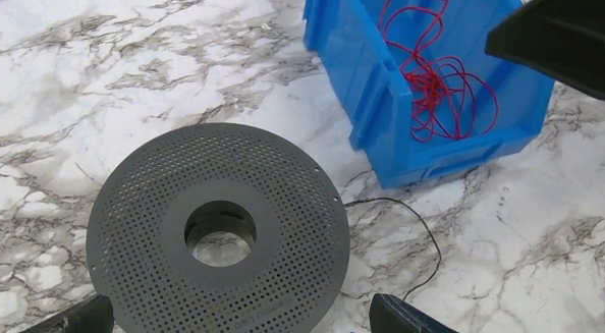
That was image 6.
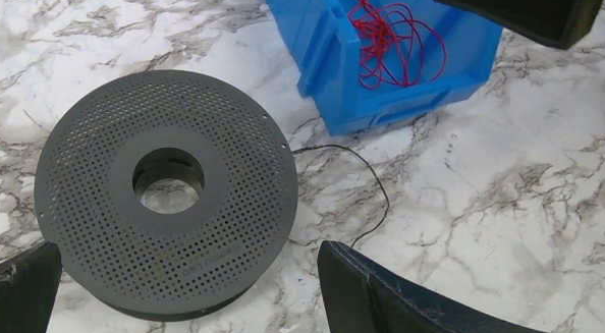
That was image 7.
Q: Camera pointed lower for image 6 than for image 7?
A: No
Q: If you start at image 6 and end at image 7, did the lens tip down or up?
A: Down
